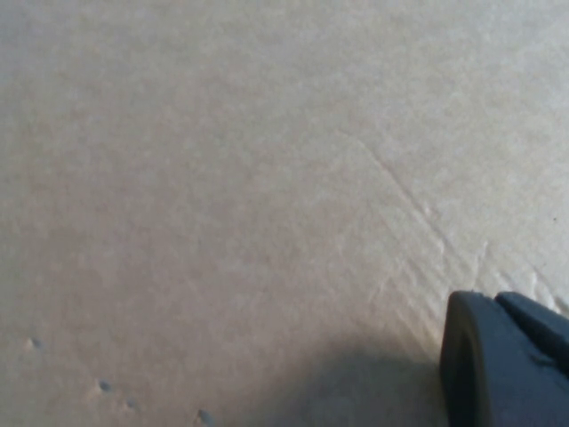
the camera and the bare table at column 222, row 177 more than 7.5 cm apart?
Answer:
Yes.
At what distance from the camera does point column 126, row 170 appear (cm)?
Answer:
13.1 cm.
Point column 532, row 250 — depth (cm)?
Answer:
13.5 cm.
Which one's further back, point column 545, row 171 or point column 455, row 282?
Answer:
Point column 545, row 171.
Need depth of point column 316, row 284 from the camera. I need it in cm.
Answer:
12.2 cm.
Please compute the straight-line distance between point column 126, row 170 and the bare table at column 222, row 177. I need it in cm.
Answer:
2.3 cm.
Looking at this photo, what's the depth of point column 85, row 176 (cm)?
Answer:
12.9 cm.
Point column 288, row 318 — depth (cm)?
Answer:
11.7 cm.
